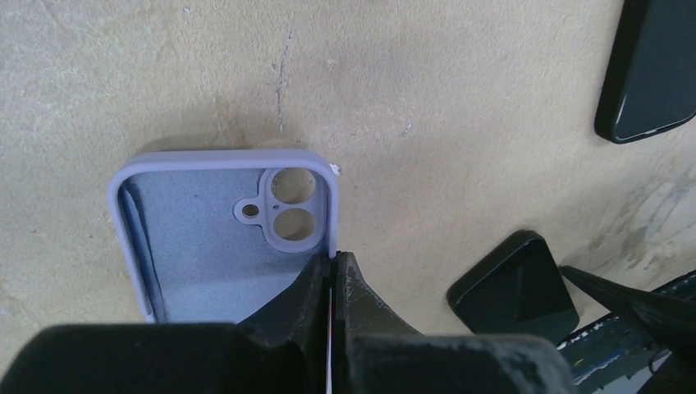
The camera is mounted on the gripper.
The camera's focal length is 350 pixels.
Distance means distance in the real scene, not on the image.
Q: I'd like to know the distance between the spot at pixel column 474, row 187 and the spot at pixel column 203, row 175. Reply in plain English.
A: Approximately 0.132m.
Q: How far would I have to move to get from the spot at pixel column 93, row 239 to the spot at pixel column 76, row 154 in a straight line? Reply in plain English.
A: The distance is about 0.033m.
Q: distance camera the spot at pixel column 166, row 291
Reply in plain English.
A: About 0.144m.
